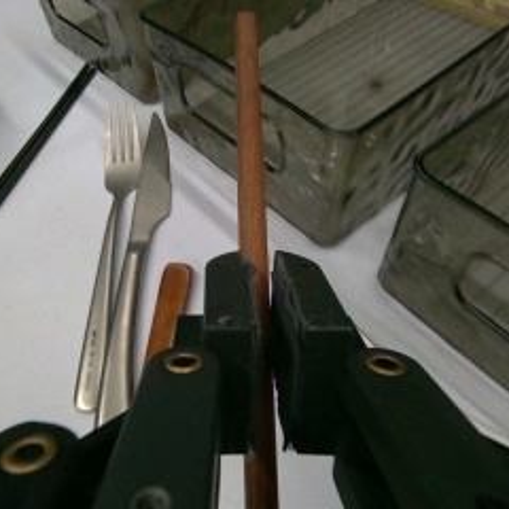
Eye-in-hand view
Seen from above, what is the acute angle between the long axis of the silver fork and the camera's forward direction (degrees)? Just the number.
4
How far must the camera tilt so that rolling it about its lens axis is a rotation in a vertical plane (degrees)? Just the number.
54
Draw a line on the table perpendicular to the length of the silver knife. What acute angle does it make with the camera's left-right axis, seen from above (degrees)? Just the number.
2
